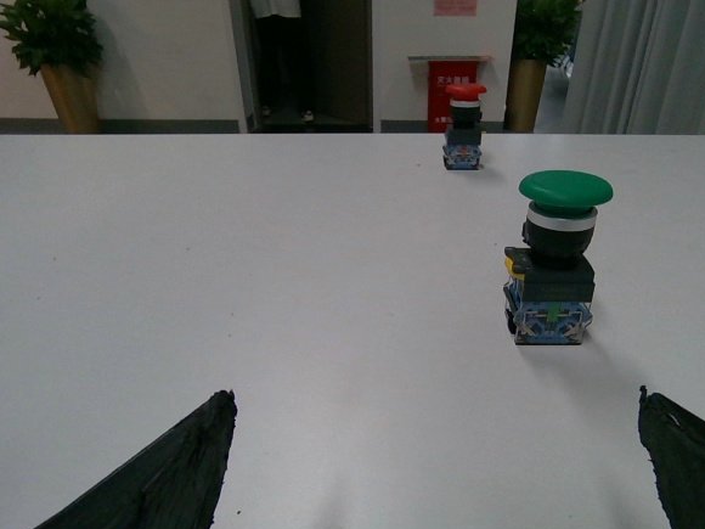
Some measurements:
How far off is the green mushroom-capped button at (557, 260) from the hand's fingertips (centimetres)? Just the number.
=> 14.3
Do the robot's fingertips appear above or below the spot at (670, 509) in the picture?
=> above
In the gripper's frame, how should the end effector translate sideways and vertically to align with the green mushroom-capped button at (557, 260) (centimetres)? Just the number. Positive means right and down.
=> [6.8, 2.6]
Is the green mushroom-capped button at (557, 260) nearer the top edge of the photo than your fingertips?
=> yes
